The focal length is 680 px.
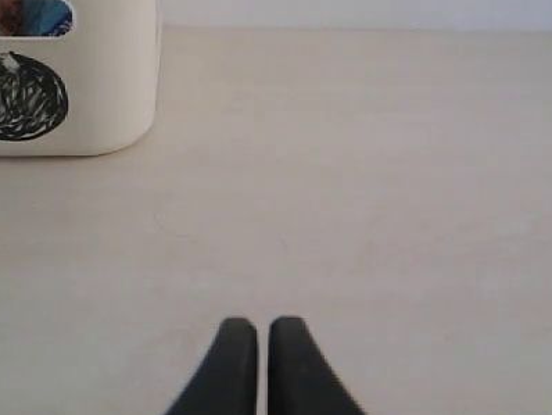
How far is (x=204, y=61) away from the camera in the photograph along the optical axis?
0.60 meters

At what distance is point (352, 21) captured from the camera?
666mm

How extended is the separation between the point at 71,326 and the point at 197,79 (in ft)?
0.93

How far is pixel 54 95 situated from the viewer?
0.43 m

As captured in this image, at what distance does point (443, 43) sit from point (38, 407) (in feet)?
1.65

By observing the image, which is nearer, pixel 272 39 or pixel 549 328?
pixel 549 328

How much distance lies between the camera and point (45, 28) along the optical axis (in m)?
0.48

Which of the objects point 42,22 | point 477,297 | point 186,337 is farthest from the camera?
point 42,22

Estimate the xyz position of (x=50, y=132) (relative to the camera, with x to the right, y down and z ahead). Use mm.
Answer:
(-150, -50, 453)

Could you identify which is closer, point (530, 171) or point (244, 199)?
point (244, 199)

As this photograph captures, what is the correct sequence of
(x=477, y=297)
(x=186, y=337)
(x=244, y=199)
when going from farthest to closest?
(x=244, y=199)
(x=477, y=297)
(x=186, y=337)

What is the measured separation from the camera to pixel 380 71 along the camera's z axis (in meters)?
0.61

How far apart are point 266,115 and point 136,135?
107mm

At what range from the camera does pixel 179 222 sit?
0.43 meters

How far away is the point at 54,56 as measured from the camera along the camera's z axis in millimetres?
415

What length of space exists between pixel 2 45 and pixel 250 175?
17.6 cm

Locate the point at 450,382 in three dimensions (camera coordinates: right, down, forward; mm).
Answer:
(85, 85, 340)

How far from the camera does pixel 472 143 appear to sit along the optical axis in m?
0.52

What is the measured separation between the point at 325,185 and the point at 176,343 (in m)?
0.17

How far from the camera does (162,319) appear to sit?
0.36 meters

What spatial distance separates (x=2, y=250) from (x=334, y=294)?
19.3cm

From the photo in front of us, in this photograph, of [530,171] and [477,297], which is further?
[530,171]

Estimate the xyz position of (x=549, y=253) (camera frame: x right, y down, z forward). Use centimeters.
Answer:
(16.7, 2.8, 42.1)
